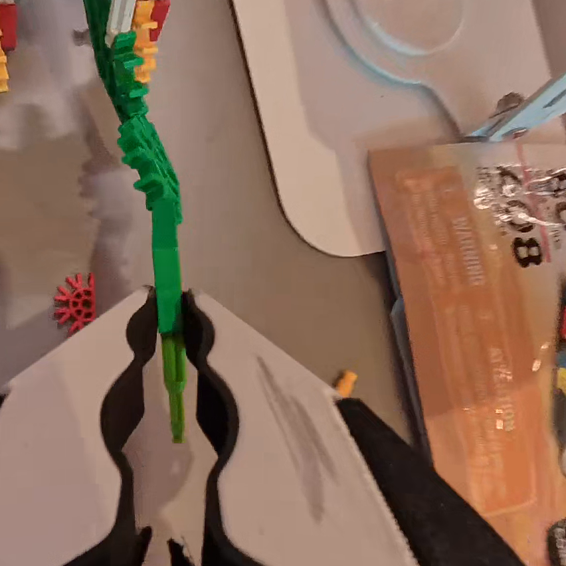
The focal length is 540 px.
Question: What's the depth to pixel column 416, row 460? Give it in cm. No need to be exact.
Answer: 9

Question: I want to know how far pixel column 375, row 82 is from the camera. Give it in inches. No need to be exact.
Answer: 11

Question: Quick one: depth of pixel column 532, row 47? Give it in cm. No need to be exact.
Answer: 32

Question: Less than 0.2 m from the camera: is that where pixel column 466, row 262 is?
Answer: No.

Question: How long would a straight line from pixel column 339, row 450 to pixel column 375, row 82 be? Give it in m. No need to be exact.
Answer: 0.22

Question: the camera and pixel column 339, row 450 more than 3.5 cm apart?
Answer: Yes.

